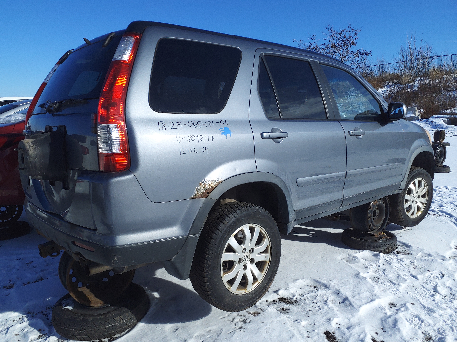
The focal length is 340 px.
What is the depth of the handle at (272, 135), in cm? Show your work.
Endpoints: (260, 135), (287, 135)
Physical span ≈ 17.6 cm
Span in the image = 287 - 260 = 27 px
Depth = focal length × physical span / span in the image = 340 × 17.6 / 27 = 221.6 cm
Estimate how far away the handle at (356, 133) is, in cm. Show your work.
Endpoints: (348, 133), (365, 132)
Physical span ≈ 14.1 cm
Span in the image = √((365 - 348)² + (133 - 132)²) = 17 px
Depth = focal length × physical span / span in the image = 340 × 14.1 / 17 = 282.0 cm
